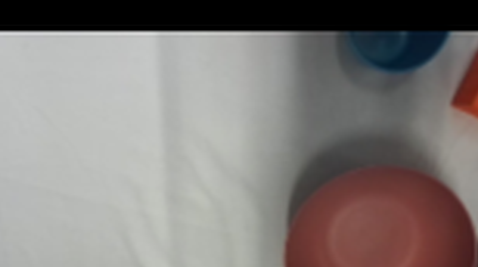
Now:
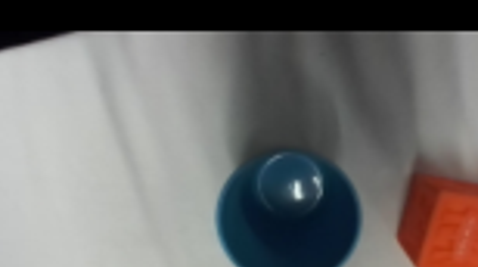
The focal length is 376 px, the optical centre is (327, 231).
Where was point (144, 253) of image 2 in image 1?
[247, 63]
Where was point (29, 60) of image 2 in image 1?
out of view
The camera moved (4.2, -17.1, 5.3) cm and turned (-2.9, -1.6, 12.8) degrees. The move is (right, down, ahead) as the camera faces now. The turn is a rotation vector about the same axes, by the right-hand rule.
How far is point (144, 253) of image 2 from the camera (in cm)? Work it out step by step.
Match in image 1: (247, 63)
Lens distortion: small
With the camera's turn undone = (247, 63) rotated by (2.9, 1.6, -12.8) degrees = (218, 62)
Shift in y = 62 - 253 = -191 px
Pixels from centre = 62 - 231 = -169 px
Depth = (focal length * move down - pixels from centre * move ahead) / shift = (376 * (-17.1) - (-169) * 5.3) / (-191) = (-6429.6 - (-895.7)) / (-191) = -5533.9 / (-191) = 29.0 cm
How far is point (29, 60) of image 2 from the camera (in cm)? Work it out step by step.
Match in image 1: out of view, so can't triangulate
Estimated depth ≈ 24.2 cm
